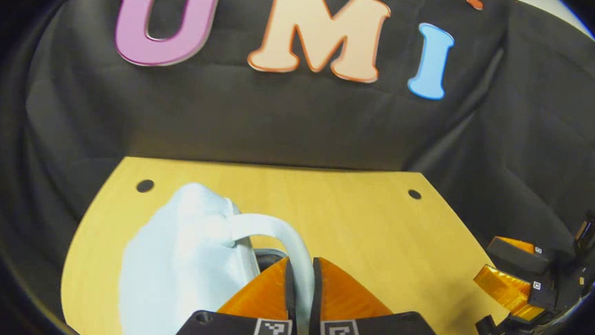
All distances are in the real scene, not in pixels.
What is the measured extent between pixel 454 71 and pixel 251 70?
64.5 cm

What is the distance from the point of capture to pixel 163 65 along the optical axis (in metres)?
0.39

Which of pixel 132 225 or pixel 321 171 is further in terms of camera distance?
pixel 321 171

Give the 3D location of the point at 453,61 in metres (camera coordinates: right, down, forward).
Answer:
(0.507, -0.401, 0.506)

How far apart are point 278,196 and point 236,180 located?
0.438 ft

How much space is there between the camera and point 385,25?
41.2 centimetres

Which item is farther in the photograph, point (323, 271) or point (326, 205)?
point (326, 205)

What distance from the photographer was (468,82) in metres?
0.57

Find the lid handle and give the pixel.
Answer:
(281,238)

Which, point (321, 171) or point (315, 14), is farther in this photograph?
point (321, 171)

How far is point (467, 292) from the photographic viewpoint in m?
0.35

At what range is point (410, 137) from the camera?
2.328ft

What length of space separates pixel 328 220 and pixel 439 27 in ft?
2.38

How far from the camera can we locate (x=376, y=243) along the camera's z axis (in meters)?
0.49

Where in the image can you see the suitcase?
(171, 269)

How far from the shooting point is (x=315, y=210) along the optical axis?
564 millimetres

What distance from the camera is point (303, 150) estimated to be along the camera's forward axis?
68.4cm

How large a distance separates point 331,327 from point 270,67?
0.53 meters

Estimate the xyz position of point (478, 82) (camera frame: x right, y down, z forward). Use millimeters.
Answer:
(683, -376, 564)
